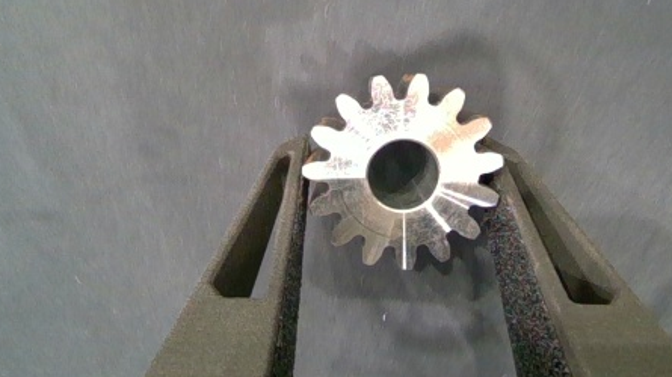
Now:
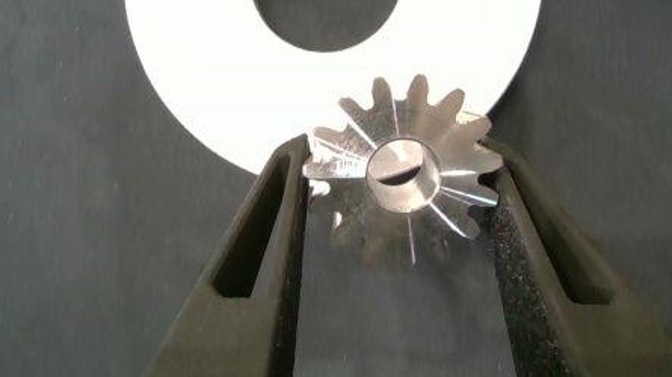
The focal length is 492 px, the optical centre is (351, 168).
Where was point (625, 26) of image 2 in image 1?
out of view
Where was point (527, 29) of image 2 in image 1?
out of view
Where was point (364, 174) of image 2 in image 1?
moved
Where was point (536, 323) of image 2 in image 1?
on the gripper
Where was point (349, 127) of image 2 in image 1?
moved
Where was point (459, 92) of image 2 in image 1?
moved
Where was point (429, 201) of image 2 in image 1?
moved
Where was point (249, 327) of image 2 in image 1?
on the gripper
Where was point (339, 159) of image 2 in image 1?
moved
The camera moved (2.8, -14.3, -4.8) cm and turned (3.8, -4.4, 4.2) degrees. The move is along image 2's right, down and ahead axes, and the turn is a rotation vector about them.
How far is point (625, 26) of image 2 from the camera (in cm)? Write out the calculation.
In image 1: out of view, so can't triangulate
Depth ~ 16.2 cm
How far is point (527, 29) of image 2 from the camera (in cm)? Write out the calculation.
In image 1: out of view, so can't triangulate
Depth ~ 15.6 cm
